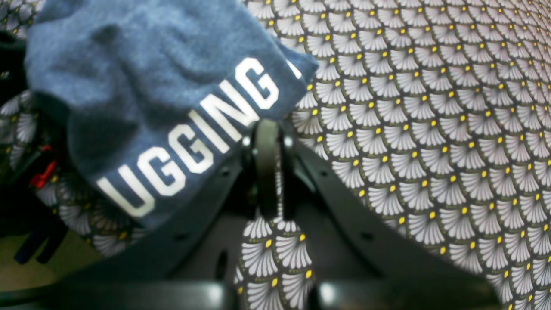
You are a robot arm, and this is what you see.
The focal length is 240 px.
- depth order point (343,211) vs point (538,296) - farther: point (538,296)
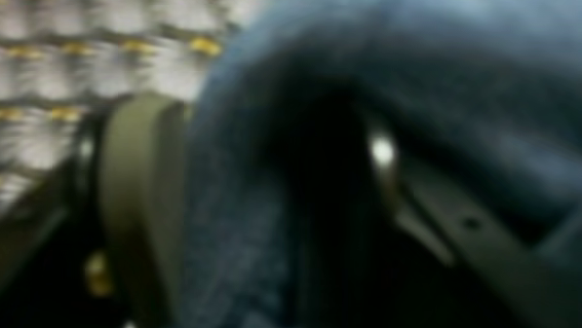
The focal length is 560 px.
- depth order point (104,20) vs point (507,251) - farther: point (104,20)
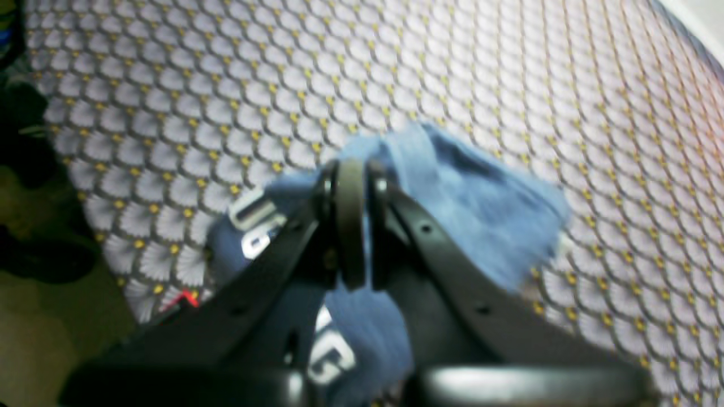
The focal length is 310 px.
- depth order point (67,166) vs point (311,240) - farther: point (67,166)
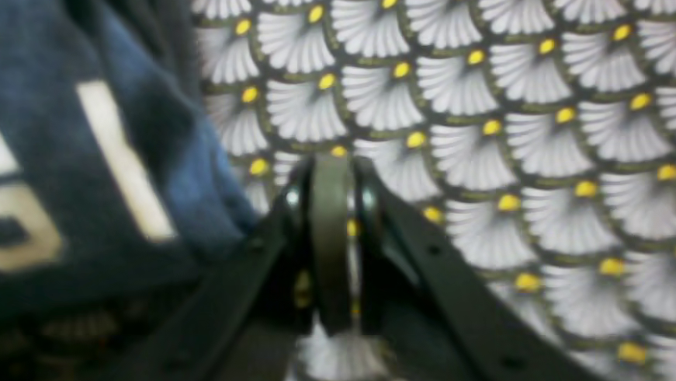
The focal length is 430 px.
- depth order point (385,303) vs point (388,29) - farther: point (388,29)
